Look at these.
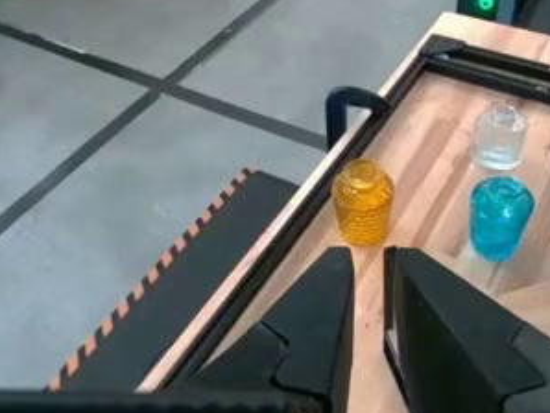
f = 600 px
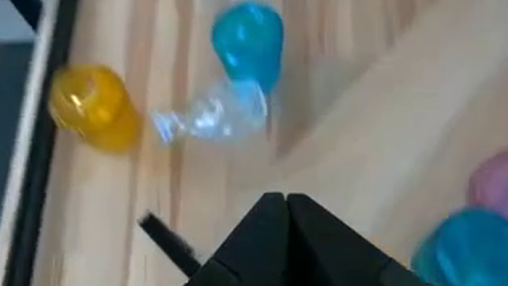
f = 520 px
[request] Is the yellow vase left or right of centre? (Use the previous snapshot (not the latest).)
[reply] right
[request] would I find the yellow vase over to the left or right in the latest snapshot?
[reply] left
